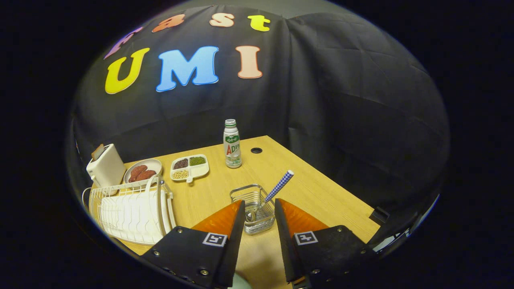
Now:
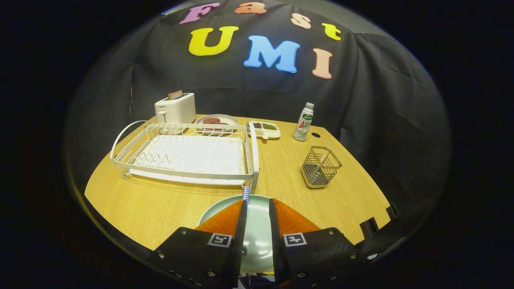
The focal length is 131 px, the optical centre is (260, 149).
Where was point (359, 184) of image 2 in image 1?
[326, 204]
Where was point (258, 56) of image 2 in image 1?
[170, 76]
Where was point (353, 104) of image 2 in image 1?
[296, 98]
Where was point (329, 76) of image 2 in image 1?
[259, 74]
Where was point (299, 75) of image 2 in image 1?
[223, 84]
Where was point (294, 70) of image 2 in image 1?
[215, 79]
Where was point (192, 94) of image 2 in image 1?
[111, 146]
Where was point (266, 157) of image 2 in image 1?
[193, 205]
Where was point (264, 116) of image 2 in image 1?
[196, 145]
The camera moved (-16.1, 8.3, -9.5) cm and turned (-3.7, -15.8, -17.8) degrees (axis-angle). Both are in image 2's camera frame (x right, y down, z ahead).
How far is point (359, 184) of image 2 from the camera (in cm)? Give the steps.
In image 1: (326, 204)
Lens distortion: too large to triangulate
Depth by eye ≈ 37.7 cm
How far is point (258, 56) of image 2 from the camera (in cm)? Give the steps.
In image 1: (170, 76)
Lens distortion: too large to triangulate
Depth by eye ≈ 60.9 cm
